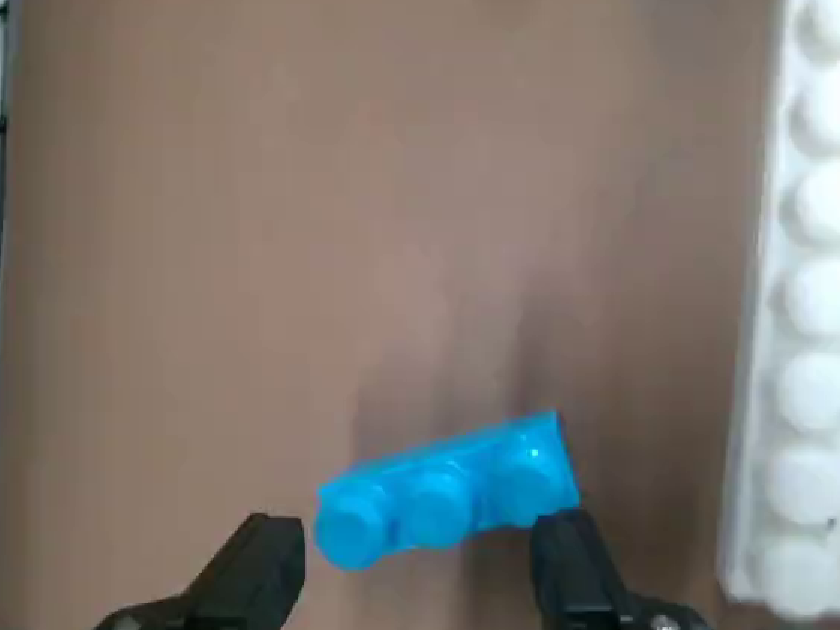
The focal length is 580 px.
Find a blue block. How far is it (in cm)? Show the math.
Location: (446, 491)
Opposite edges: (315, 531), (569, 459)
Size in pixels = √((569 - 315)² + (531 - 459)²) = 264 px
Real size ≈ 9.2 cm
Depth = focal length × real size / size in pixels = 580 × 9.2 / 264 = 20.2 cm
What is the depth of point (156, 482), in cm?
27.6
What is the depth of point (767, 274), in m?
0.211
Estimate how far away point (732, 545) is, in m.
0.217
